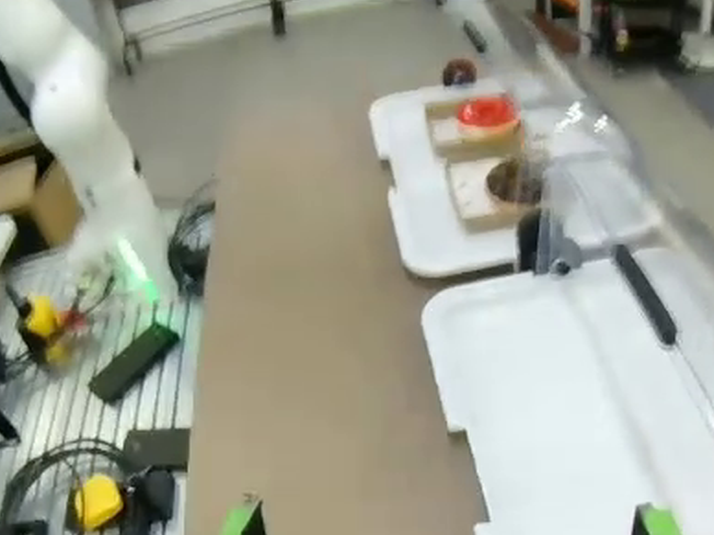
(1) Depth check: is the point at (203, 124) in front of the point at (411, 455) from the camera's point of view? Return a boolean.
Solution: False
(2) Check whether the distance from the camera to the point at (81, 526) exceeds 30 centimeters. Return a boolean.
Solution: True
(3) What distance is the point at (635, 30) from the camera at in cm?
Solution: 293
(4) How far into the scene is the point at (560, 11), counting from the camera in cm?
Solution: 345
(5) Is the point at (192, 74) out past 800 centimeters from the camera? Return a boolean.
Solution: False
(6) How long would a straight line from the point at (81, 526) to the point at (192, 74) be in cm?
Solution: 340
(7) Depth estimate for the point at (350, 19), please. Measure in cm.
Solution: 393
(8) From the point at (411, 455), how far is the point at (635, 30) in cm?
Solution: 299
